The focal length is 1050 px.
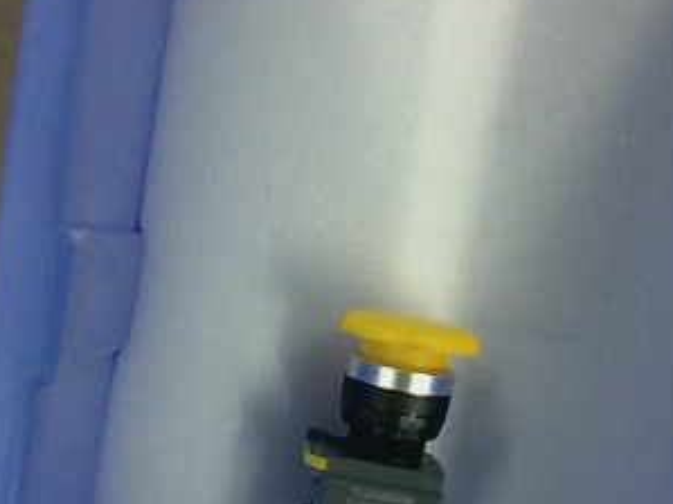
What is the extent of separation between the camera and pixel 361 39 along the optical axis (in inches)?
11.87

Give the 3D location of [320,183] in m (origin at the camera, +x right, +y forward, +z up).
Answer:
(-0.005, 0.301, 0.019)

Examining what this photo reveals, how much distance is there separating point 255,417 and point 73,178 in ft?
0.40

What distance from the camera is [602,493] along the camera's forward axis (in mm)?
307

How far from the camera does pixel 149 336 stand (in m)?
0.30

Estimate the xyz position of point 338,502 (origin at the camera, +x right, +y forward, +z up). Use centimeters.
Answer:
(0.1, 26.9, -6.6)

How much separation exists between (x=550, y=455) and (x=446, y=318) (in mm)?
51

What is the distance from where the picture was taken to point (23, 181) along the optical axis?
0.19 m

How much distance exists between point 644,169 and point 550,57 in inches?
1.65

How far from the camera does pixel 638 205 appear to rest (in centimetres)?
30.7

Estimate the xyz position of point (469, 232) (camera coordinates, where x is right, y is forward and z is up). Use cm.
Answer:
(3.8, 30.4, 0.5)

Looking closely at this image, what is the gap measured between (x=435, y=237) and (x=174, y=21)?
0.311 feet

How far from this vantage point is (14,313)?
0.19m

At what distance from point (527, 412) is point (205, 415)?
9.4 cm

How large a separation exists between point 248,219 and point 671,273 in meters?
0.12

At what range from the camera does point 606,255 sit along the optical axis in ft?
1.00

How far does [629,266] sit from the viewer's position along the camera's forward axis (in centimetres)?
30.7

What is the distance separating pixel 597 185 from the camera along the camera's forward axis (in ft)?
1.00
